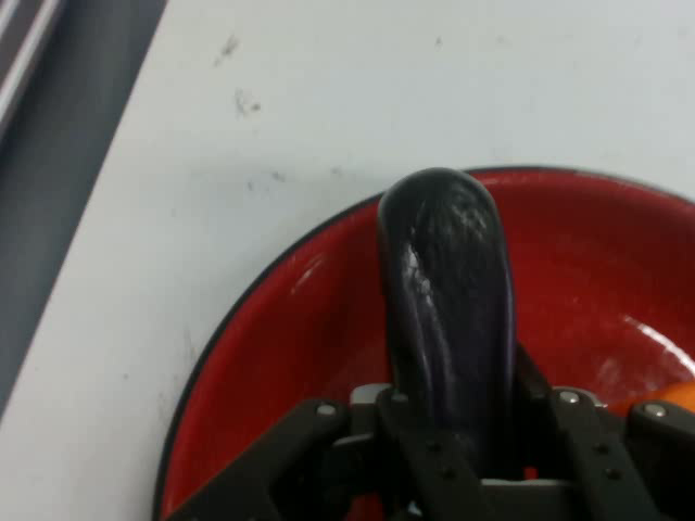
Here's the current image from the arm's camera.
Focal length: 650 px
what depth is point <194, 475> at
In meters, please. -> Approximately 0.222 m
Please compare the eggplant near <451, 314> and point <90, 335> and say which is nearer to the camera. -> The eggplant near <451, 314>
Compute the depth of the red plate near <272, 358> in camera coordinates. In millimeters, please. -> Approximately 240 mm
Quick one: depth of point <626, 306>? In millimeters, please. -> Approximately 252 mm
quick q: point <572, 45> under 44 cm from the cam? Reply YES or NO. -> YES
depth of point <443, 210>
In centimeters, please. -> Approximately 16.8 cm
